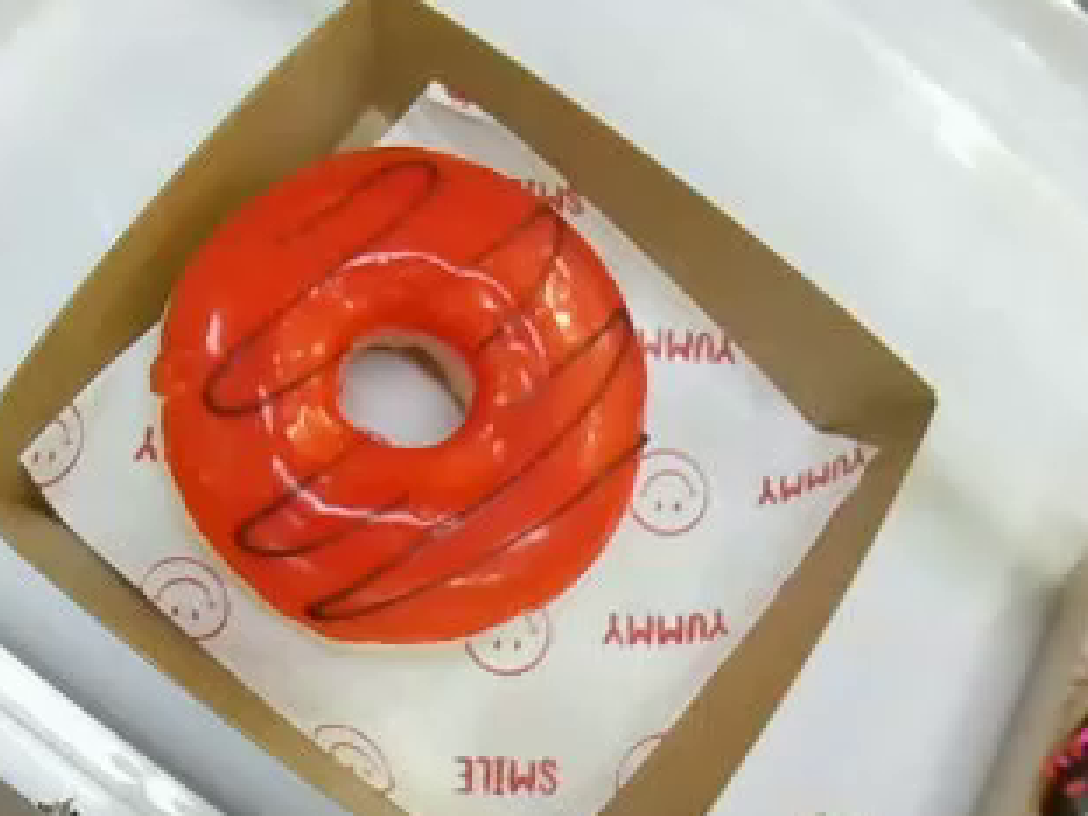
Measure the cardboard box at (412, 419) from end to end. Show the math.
Real size: about 14.6 cm
Edge pixels: (141, 216), (779, 695)
Size in pixels = sqrt((779 - 141)^2 + (695 - 216)^2) = 798 px
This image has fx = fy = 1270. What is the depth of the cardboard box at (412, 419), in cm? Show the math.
Depth = focal length * real size / size in pixels = 1270 * 14.6 / 798 = 23.2 cm
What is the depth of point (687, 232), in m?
0.25
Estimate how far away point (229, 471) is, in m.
0.21
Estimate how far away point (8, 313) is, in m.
0.24
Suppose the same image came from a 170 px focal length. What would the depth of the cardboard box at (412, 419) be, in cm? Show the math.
Depth = focal length * real size / size in pixels = 170 * 14.6 / 798 = 3.1 cm
